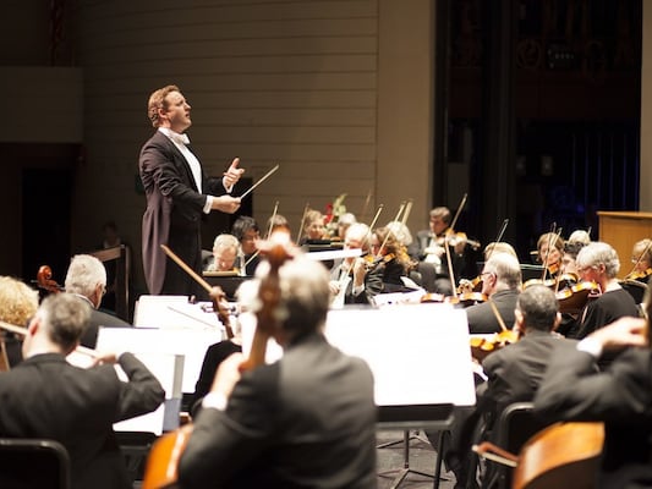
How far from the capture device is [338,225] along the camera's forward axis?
16479mm

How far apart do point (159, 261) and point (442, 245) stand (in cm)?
674

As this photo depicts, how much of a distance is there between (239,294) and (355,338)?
0.50m

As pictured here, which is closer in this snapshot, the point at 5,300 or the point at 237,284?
the point at 5,300

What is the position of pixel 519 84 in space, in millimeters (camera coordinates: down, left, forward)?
(-1900, -2301, 21337)

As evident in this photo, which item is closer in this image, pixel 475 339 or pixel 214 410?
pixel 214 410

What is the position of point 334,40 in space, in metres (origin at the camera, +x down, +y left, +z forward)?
(-2.28, -0.10, 20.09)

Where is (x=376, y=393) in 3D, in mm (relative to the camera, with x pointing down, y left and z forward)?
(547, -184, 6590)

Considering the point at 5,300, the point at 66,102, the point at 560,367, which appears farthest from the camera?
the point at 66,102

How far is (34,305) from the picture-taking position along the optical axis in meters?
6.36

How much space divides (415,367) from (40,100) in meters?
18.2

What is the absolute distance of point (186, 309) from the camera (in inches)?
318

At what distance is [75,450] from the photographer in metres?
5.29

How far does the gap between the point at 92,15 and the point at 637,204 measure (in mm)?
8543

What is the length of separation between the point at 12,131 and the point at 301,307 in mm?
20276

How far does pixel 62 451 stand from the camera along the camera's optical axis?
5.00 metres

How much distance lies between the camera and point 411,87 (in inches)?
786

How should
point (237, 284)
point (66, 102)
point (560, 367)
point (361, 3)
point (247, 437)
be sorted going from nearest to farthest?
point (247, 437) < point (560, 367) < point (237, 284) < point (361, 3) < point (66, 102)

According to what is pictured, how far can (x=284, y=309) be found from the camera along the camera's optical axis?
13.9 feet

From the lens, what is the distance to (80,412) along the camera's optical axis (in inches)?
203

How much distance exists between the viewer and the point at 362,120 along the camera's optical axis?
2014 centimetres

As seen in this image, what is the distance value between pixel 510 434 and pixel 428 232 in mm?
10733

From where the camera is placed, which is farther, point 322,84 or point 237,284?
point 322,84
